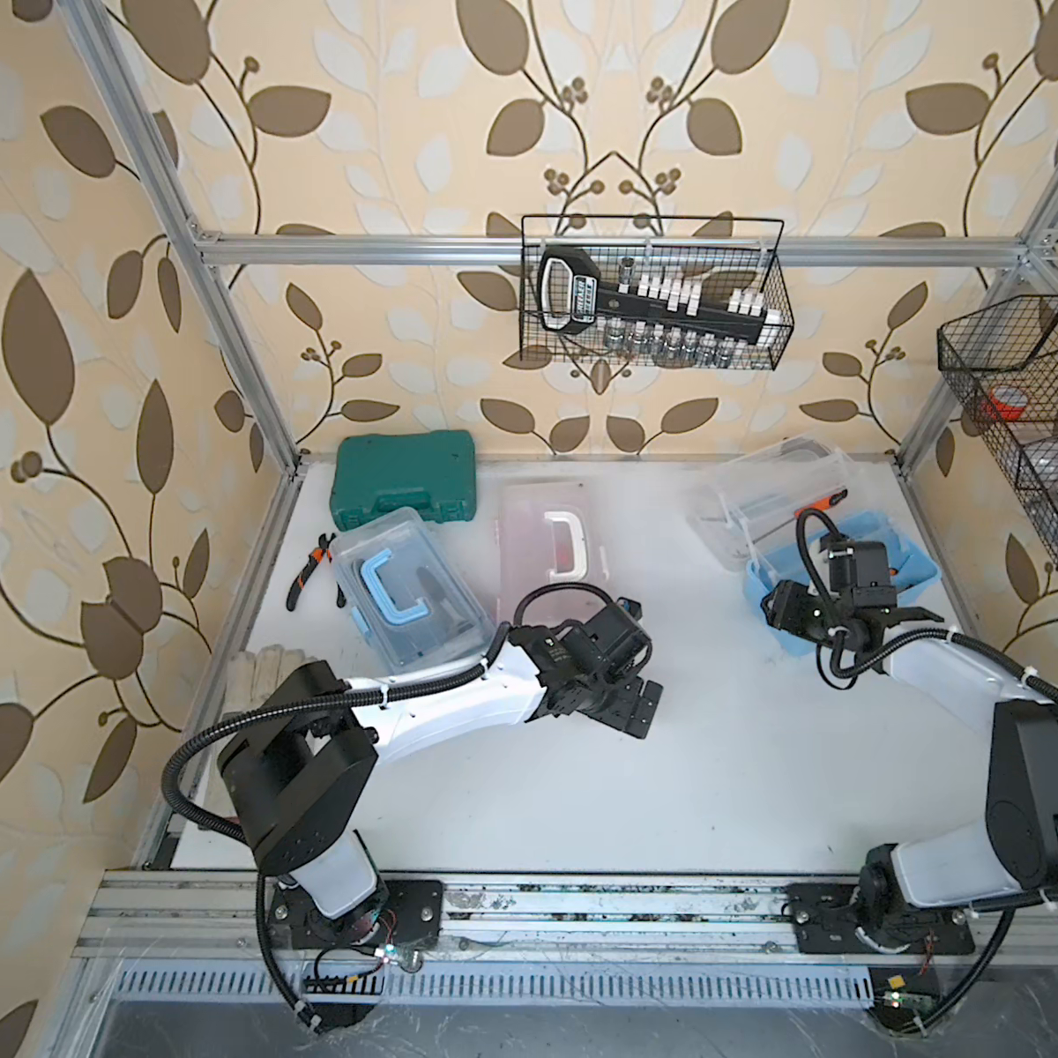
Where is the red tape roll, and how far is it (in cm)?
(1004, 402), 81.9 cm
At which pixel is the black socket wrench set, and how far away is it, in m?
(646, 316), 0.861 m
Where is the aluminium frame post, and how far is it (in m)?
(164, 175), 0.852 m
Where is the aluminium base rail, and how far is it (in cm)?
(184, 941), 73.3 cm
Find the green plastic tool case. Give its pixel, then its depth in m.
(430, 473), 1.177 m
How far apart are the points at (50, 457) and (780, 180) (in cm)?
94.7
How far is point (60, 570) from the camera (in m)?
0.71
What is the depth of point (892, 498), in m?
1.19
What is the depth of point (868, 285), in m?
0.99
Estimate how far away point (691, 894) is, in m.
0.78
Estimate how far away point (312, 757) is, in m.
0.49
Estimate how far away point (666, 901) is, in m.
0.77
